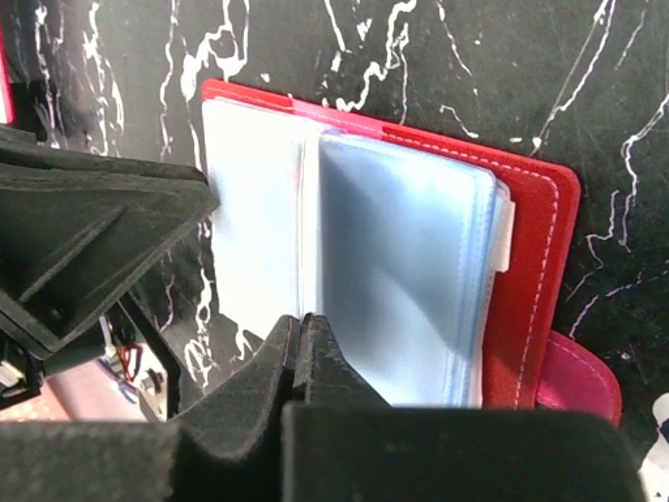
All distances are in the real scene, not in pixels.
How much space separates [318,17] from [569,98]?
0.084m

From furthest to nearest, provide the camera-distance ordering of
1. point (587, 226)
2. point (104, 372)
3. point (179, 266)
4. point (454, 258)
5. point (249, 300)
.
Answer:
point (104, 372), point (179, 266), point (249, 300), point (454, 258), point (587, 226)

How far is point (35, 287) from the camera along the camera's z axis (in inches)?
7.68

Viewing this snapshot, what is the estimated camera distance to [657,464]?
12.9 cm

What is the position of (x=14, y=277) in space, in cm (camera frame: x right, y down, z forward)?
(-11.1, 0.9, 19.5)

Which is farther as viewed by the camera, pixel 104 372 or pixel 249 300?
pixel 104 372

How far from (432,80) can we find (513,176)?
1.33 inches

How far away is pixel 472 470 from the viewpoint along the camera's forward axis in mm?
31

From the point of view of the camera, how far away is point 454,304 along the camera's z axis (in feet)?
0.496

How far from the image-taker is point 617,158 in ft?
0.383

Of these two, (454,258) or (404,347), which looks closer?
(454,258)

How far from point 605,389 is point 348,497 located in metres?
0.121

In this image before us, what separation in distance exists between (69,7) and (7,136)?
0.127 meters

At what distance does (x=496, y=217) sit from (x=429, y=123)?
32 mm

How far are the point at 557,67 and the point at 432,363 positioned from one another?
0.279 ft

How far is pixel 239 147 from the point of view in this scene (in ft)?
0.684

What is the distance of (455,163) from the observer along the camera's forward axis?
142 mm

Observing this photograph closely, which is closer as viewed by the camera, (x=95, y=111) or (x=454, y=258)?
(x=454, y=258)

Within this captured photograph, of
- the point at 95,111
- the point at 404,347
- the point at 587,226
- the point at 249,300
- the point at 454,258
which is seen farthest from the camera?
the point at 95,111

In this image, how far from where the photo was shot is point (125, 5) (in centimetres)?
26.8

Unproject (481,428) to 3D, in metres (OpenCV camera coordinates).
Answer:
(0.009, 0.011, 0.033)

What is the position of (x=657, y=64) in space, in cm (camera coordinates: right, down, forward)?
(6.1, -3.5, 10.6)

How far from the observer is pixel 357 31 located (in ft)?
0.529
